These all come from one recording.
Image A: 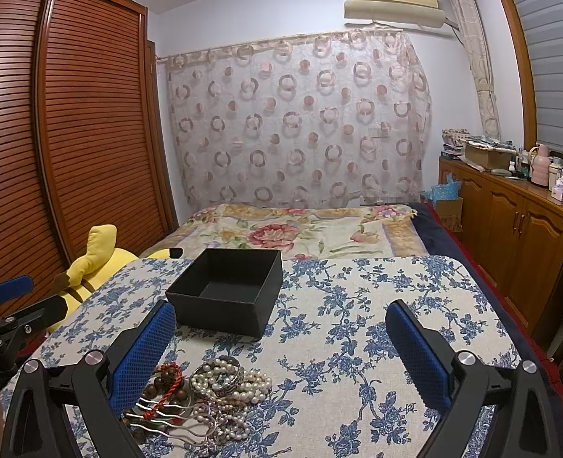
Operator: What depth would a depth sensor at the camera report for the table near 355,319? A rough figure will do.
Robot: ~0.3 m.
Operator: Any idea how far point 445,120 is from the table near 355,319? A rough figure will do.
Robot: ~2.3 m.
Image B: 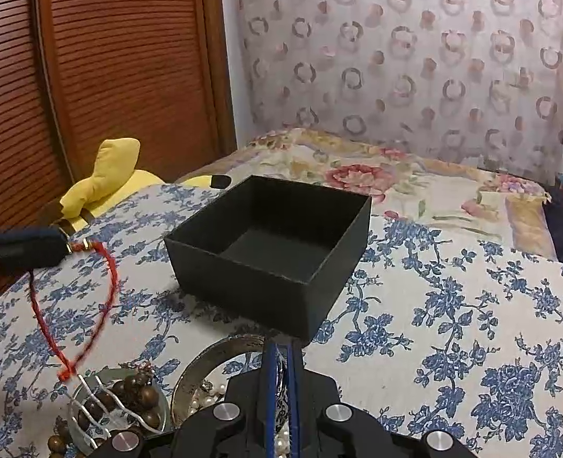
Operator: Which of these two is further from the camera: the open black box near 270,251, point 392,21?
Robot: Point 392,21.
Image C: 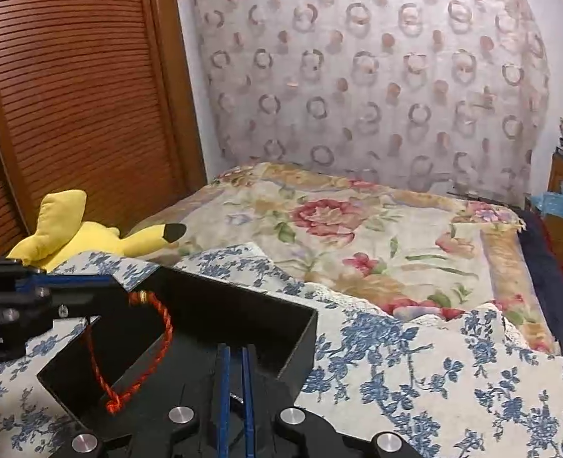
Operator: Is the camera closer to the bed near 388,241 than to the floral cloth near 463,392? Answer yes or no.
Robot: No.
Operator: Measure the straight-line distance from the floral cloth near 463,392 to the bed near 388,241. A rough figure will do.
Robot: ~0.8 m.
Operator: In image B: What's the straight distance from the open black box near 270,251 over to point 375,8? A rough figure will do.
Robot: ~2.0 m.
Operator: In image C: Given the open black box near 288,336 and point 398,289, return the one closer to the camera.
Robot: The open black box near 288,336.
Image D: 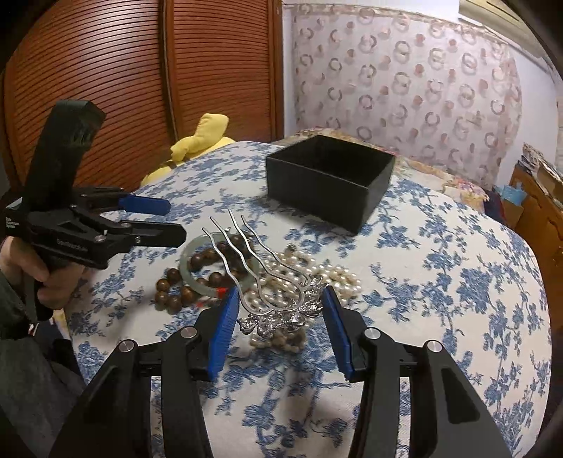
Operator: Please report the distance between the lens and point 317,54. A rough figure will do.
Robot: ~1.5 m.
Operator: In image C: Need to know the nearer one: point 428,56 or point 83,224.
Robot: Point 83,224.
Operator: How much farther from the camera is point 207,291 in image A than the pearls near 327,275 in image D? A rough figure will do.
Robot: 0.2 m.
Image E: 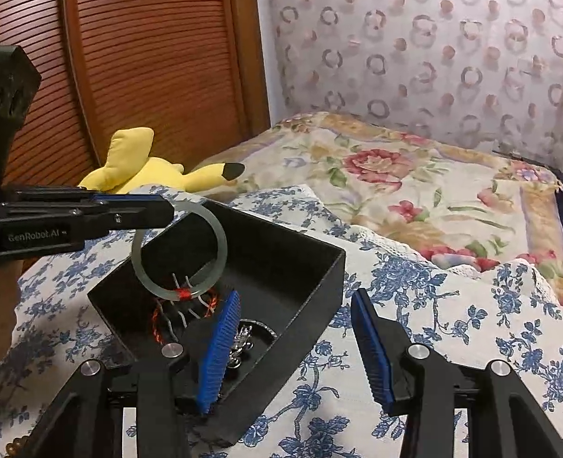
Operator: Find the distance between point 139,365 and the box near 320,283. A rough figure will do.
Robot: ~0.1 m.
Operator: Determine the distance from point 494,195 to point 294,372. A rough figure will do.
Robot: ~0.9 m.
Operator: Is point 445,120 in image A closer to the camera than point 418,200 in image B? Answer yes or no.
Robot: No.
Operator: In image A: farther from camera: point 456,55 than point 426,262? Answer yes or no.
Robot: Yes.
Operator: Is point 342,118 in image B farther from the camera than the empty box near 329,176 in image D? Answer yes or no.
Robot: Yes.
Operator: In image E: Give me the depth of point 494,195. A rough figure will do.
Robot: ~0.8 m.
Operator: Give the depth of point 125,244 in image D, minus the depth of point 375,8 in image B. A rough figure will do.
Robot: -1.5 m.
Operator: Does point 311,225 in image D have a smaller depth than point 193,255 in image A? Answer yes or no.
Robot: Yes.
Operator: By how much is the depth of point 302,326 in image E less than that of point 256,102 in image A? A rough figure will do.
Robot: 1.9 m.
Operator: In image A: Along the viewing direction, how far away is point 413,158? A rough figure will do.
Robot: ~1.9 m.
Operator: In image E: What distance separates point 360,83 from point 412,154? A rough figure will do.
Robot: ~1.0 m.
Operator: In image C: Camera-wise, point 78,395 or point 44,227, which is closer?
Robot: Point 78,395.
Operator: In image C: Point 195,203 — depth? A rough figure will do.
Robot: ~1.1 m.
